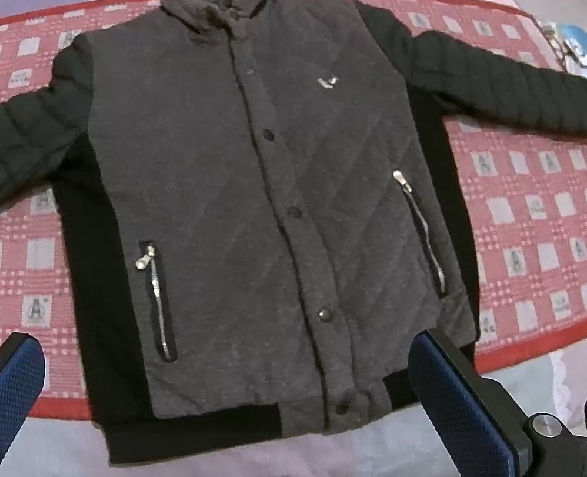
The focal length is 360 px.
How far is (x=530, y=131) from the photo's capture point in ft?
1.708

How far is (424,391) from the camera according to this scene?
101mm

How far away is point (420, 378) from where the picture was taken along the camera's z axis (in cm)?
10.4

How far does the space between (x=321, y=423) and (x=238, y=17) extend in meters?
0.529

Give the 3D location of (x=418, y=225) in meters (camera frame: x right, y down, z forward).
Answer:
(0.148, -0.013, 0.429)

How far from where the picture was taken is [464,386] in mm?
84

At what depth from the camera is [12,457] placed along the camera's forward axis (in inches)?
11.67

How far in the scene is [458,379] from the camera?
3.42 inches

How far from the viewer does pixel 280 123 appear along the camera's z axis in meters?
0.448

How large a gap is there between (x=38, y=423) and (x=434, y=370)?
1.379ft

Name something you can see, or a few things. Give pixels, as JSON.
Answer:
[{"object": "red checked mat", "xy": [551, 230]}]

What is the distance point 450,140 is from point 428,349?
0.454m

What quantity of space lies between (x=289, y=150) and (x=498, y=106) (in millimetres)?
336

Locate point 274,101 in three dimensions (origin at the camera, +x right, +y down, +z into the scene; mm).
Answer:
(-21, -172, 456)

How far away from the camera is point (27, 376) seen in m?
0.083
